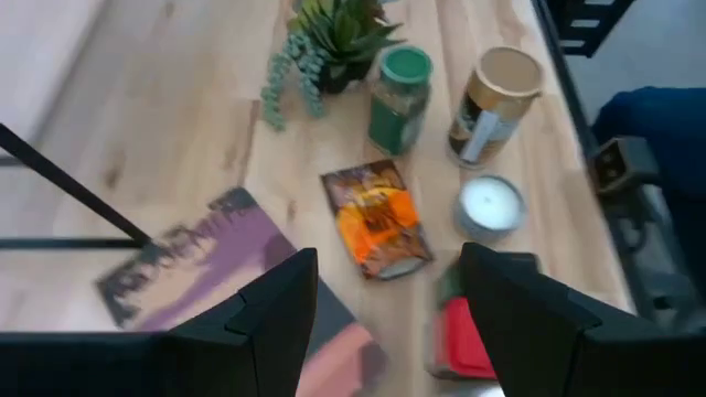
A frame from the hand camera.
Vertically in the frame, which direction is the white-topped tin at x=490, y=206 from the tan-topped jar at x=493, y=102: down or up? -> Down.
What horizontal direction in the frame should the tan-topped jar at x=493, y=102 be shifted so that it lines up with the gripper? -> Left.
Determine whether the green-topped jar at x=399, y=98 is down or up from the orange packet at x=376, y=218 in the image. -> Up.
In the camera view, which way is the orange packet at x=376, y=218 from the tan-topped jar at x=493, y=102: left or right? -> Left.
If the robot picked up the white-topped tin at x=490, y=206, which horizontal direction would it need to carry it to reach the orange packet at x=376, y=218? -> Left.
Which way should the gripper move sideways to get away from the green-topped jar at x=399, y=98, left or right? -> Left.
